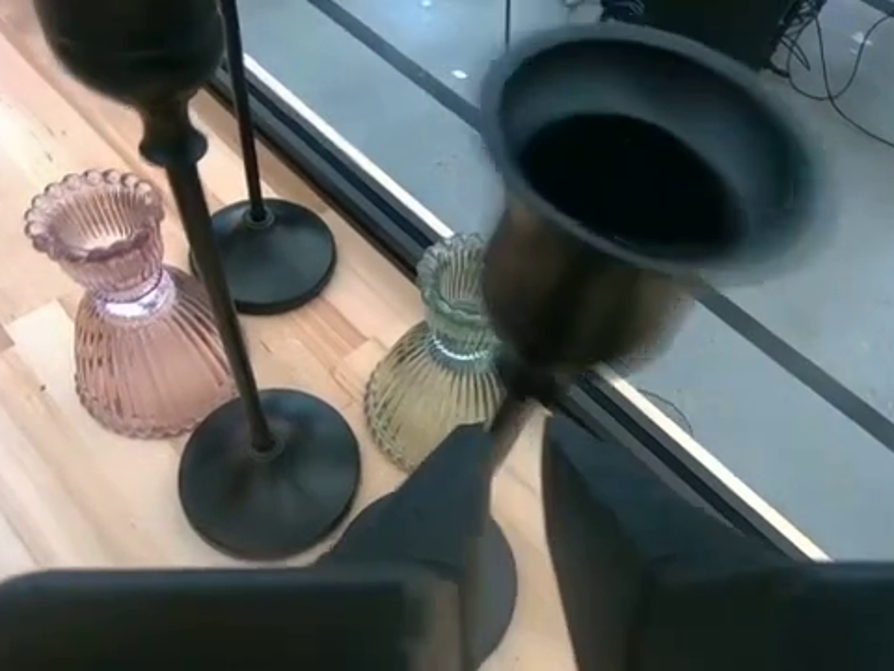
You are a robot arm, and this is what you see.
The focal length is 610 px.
With x growing to the right, is centre_x minus the thin black stem at [244, 133]'s x less than zero?
=> no
From the camera's view, to which side is the thin black stem at [244, 133] displaced from the gripper, left or right?
=> left
